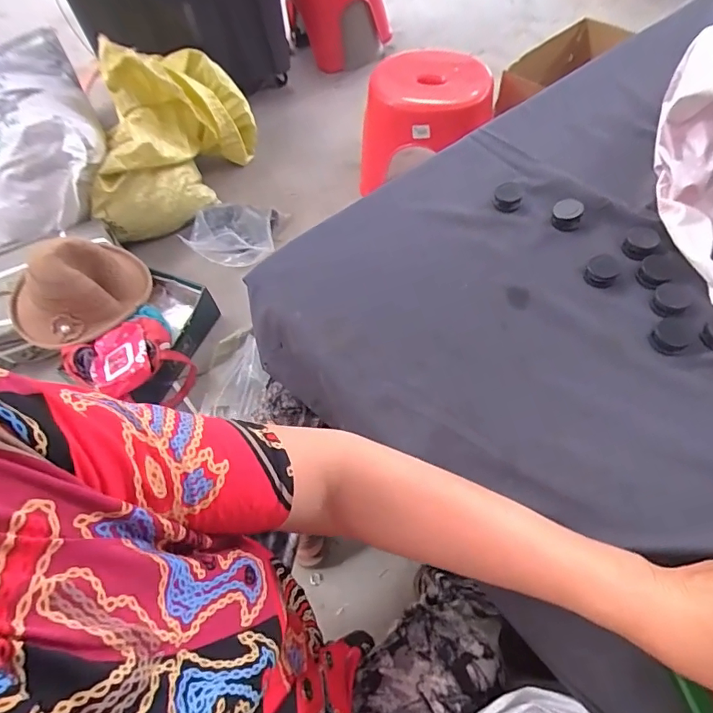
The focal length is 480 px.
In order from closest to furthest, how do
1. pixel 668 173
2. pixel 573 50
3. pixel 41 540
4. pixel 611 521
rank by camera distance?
pixel 41 540, pixel 611 521, pixel 668 173, pixel 573 50

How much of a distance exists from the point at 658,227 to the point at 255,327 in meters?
0.474

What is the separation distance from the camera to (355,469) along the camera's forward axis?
326 millimetres

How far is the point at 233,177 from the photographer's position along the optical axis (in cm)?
137.0

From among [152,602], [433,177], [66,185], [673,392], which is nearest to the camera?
[152,602]

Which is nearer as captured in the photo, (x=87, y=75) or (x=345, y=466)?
(x=345, y=466)

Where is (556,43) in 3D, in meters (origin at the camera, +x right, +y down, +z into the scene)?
(0.559, -0.876, 1.332)

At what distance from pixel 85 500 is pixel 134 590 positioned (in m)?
0.051

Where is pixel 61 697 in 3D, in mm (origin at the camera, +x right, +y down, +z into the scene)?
(-113, 131, 183)

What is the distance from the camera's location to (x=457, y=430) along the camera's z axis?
0.448 m

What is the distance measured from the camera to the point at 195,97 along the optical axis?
116.2 cm

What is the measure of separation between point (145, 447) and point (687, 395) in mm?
470

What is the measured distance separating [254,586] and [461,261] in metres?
0.395

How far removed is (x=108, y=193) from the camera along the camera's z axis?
112.7 centimetres

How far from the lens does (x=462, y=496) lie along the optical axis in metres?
0.324

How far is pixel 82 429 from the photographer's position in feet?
0.787

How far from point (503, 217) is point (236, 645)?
0.517 metres

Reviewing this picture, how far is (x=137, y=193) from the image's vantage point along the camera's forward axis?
1.158 meters

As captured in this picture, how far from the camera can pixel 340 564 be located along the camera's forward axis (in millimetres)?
854

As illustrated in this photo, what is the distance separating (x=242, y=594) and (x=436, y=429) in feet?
0.744

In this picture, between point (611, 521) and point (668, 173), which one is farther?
point (668, 173)

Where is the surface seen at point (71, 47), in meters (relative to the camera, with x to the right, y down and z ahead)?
(-0.944, -1.024, 1.579)

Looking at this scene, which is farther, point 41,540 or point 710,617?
point 710,617
